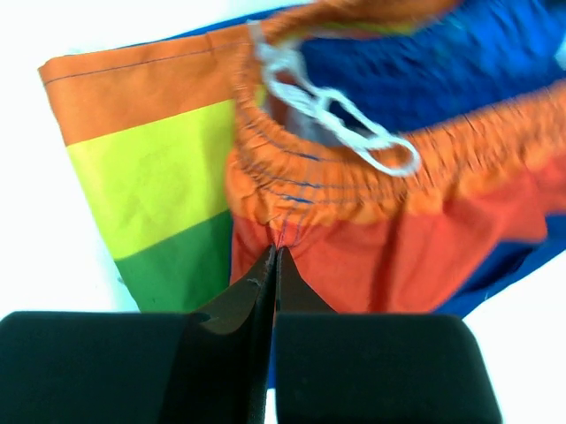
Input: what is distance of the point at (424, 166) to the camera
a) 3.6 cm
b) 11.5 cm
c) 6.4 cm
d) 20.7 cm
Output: d
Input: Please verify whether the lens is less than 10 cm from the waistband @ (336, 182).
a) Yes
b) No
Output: b
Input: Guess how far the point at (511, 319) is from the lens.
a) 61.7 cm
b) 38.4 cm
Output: b
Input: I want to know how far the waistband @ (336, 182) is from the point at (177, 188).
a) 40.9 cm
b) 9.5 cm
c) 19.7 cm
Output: b
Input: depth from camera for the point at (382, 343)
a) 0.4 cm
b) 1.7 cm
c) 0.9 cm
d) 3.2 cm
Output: d
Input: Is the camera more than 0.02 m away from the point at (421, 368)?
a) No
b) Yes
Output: b
